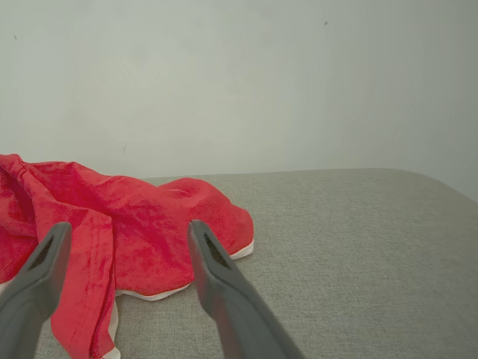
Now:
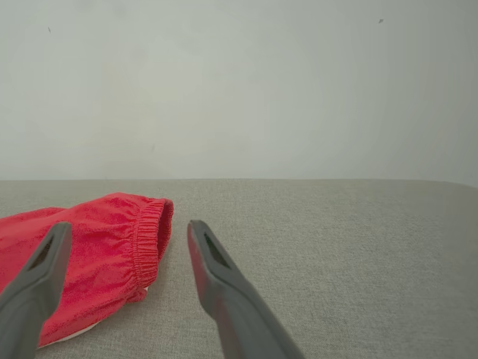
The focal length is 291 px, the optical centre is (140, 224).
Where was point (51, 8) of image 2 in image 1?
[16, 15]
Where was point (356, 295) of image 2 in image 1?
[303, 272]
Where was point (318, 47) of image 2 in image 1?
[271, 49]
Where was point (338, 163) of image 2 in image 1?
[297, 156]
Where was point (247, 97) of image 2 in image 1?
[209, 97]
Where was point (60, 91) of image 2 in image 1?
[30, 97]
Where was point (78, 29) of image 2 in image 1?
[43, 36]
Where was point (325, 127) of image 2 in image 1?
[282, 122]
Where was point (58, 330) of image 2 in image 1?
hidden
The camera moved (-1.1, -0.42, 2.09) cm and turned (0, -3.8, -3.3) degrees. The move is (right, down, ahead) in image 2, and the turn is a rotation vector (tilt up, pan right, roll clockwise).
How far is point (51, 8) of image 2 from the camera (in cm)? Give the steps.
Same point in image 1: (16, 15)
Lens distortion: small
Without the rotation = (16, 15) rotated by (0, 3.8, 3.3) degrees = (50, 14)
Disparity in y = 14 - 8 = 6 px, too small to triangulate
Depth by eye ≈ 53.4 cm
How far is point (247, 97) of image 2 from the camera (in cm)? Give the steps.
Same point in image 1: (209, 97)
Lens distortion: small
Without the rotation = (209, 97) rotated by (0, 3.8, 3.3) degrees = (237, 99)
Disparity in x = 237 - 247 = -10 px
Pixels from centre = 237 - 140 = 97 px
Depth = (focal length × move right - pixels from centre × move ahead) / disparity = (291 × (-1.1) - 97 × 2.09) / (-10) = (-320.1 - 202.73) / (-10) = -522.83 / (-10) = 52.3 cm
